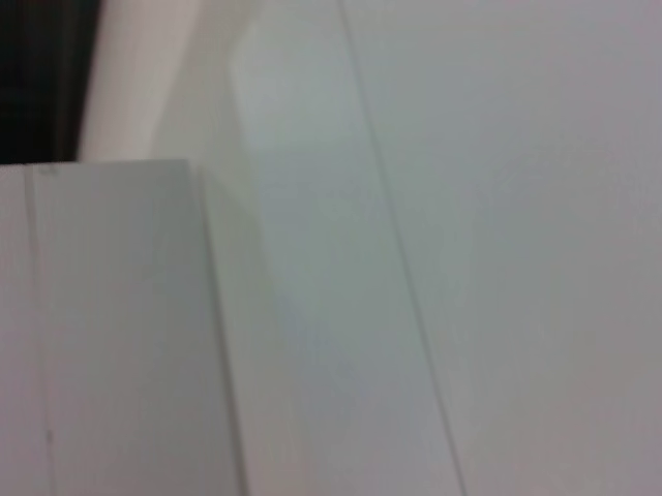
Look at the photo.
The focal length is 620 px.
How far is pixel (5, 150) from me, looking through this camera?
~2.74 m
I want the depth gap: how far behind pixel (537, 309) is pixel (55, 25)?
~1.56 m
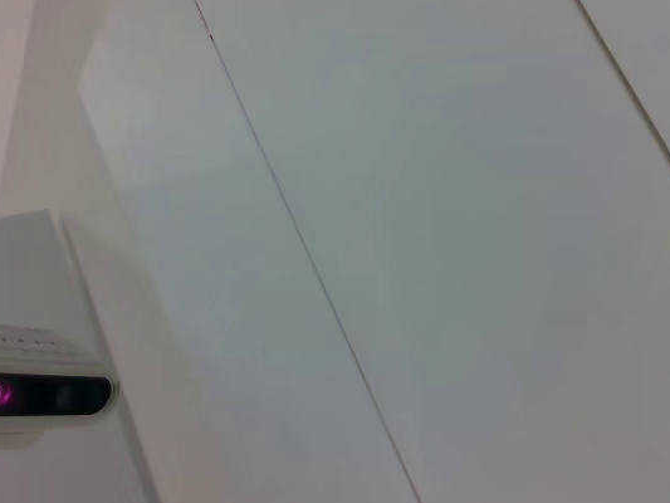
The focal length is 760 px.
How far is pixel (483, 191) from me, looking through this camera?
~0.56 m
I want the depth gap: how far behind pixel (280, 252) is pixel (40, 296)?
~0.59 m
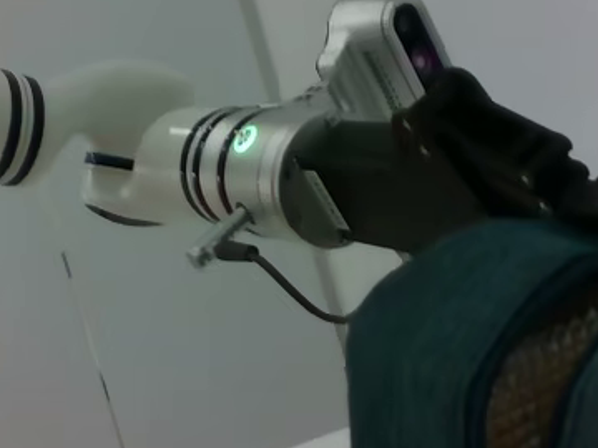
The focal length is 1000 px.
How far is pixel (166, 435) from me, looking through this camera?
~1.46 m
